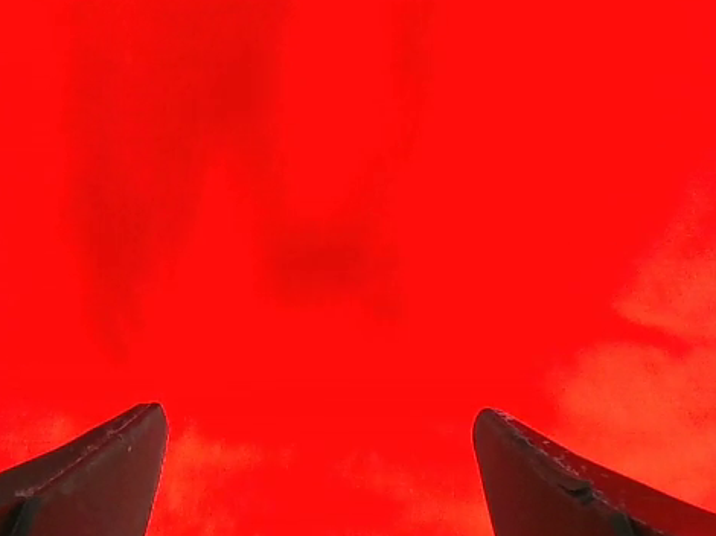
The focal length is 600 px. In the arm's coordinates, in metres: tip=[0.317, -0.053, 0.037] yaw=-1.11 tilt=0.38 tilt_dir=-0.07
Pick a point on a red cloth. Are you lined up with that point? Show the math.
Red cloth: at (332, 216)
Spot straight below the gripper: (303, 373)
Offset right in the picture ≈ 0.007 m
Offset up in the picture ≈ 0.046 m
Picture right, in the arm's axes = (cos(yaw), sin(yaw)) = (cos(-1.11), sin(-1.11)) = (0.445, -0.896)
Picture up, in the arm's axes = (-sin(yaw), cos(yaw)) = (0.896, 0.445)
Move = offset right · picture right + offset up · picture up = 0.007 · (0.445, -0.896) + 0.046 · (0.896, 0.445) = (0.044, 0.014) m
Target = tip + move = (0.317, -0.053) + (0.044, 0.014) = (0.361, -0.039) m
Length of the move = √(0.044² + 0.014²) = 0.046 m
Lined up (within 0.02 m)? 0.046 ≥ 0.02, so no
